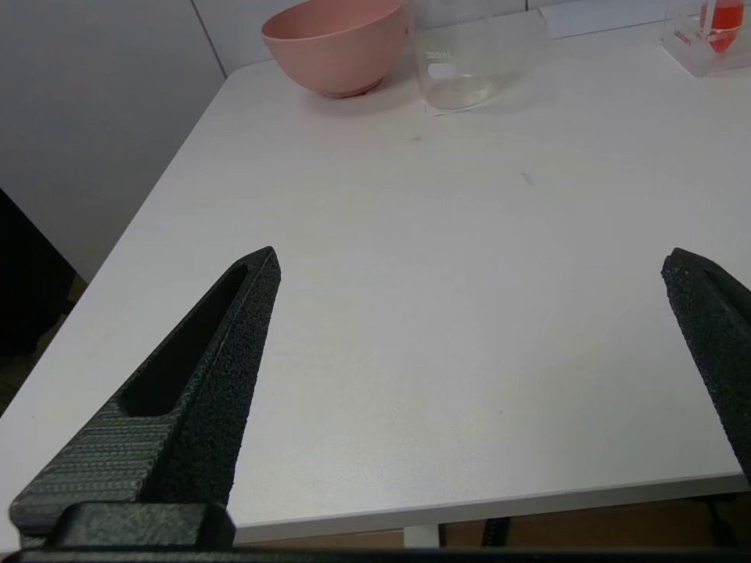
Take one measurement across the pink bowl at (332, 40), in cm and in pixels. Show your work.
Real size ≈ 12.6 cm
Opposite edges: (268, 48), (401, 48)
Size in the image = 401 - 268 = 133 px
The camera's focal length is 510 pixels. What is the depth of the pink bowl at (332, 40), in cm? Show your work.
Depth = focal length · real size / size in the image = 510 · 12.6 / 133 = 48.3 cm
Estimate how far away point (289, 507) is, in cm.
22.3
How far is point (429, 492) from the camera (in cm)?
21.7
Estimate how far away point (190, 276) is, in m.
0.350
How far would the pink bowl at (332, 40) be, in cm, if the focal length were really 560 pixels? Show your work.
Depth = focal length · real size / size in the image = 560 · 12.6 / 133 = 53.1 cm
